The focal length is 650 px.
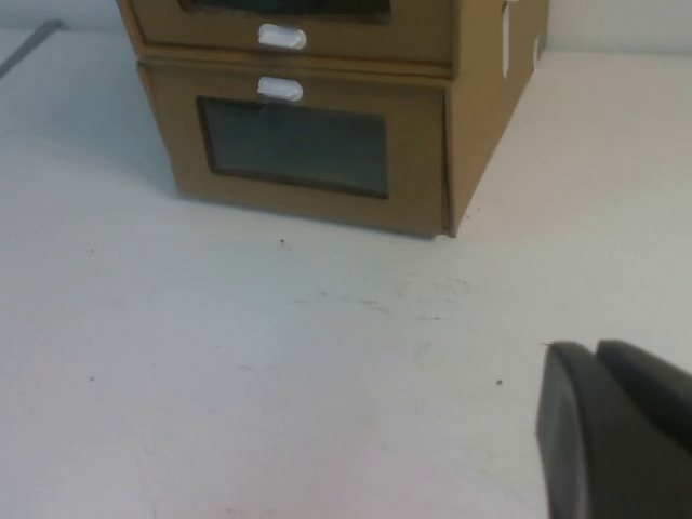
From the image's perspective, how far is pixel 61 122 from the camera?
34.31 inches

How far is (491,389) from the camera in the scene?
430 millimetres

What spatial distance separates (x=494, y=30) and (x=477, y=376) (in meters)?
0.277

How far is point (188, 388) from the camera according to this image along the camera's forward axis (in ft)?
1.565

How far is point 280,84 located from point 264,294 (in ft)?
0.554

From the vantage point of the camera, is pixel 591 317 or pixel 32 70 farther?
pixel 32 70

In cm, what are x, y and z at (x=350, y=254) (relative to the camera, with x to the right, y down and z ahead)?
(1.2, -1.1, 56.2)

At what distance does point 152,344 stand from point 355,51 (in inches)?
10.74

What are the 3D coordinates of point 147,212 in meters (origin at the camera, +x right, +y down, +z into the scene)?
(-0.194, -0.056, 0.669)

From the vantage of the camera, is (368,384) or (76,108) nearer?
(368,384)

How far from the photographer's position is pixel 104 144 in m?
0.803

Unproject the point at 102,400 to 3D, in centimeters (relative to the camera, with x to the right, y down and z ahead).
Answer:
(-17.3, 9.8, 48.3)

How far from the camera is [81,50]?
107.2 cm

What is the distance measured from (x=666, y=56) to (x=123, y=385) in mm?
659

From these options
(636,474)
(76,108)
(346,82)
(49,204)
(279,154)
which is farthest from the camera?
(76,108)

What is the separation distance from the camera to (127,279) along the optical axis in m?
0.589

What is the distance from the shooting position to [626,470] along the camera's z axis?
0.247 feet

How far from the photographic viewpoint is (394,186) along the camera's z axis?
0.518m

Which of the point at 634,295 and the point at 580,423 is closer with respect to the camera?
the point at 580,423

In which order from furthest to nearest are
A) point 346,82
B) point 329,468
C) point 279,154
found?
point 279,154, point 346,82, point 329,468

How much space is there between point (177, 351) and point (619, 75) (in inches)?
21.65

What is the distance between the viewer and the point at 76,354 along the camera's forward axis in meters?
0.526

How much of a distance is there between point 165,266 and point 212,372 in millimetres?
149
